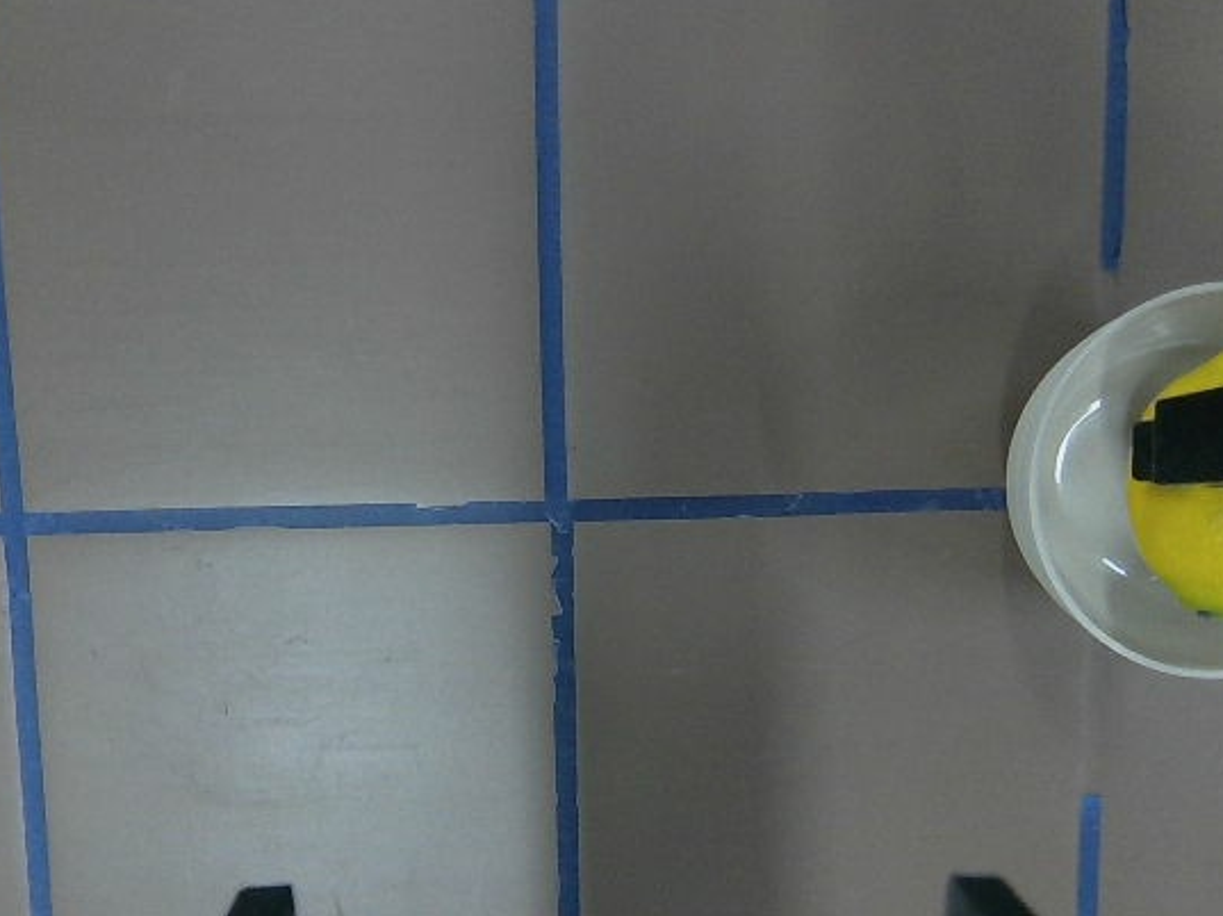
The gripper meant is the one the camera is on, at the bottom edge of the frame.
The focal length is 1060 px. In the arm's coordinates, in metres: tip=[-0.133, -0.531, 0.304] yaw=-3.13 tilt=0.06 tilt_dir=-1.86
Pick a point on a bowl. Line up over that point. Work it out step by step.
Bowl: at (1076, 427)
Where the gripper would land: (554, 611)
Gap right in the image: about 0.231 m
Gap up in the image: about 0.076 m
Image right, in the arm's axes = (cos(yaw), sin(yaw)) = (cos(-3.13), sin(-3.13)) = (-1.000, -0.012)
Image up, in the arm's axes = (-sin(yaw), cos(yaw)) = (0.012, -1.000)
Move = gap right * image right + gap up * image up = 0.231 * (-1.000, -0.012) + 0.076 * (0.012, -1.000) = (-0.230, -0.079) m
New position = tip + move = (-0.133, -0.531) + (-0.230, -0.079) = (-0.363, -0.610) m
Distance to move = sqrt((-0.230)^2 + (-0.079)^2) = 0.243 m
Lined up before the move (within 0.02 m)? 0.243 >= 0.02, so no
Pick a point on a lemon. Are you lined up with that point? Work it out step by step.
Lemon: at (1192, 529)
Where the gripper would land: (554, 611)
Gap right in the image: about 0.243 m
Gap up in the image: about 0.035 m
Image right, in the arm's axes = (cos(yaw), sin(yaw)) = (cos(-3.13), sin(-3.13)) = (-1.000, -0.012)
Image up, in the arm's axes = (-sin(yaw), cos(yaw)) = (0.012, -1.000)
Move = gap right * image right + gap up * image up = 0.243 * (-1.000, -0.012) + 0.035 * (0.012, -1.000) = (-0.243, -0.038) m
New position = tip + move = (-0.133, -0.531) + (-0.243, -0.038) = (-0.376, -0.569) m
Distance to move = sqrt((-0.243)^2 + (-0.038)^2) = 0.246 m
Lined up (within 0.02 m)? 0.246 >= 0.02, so no
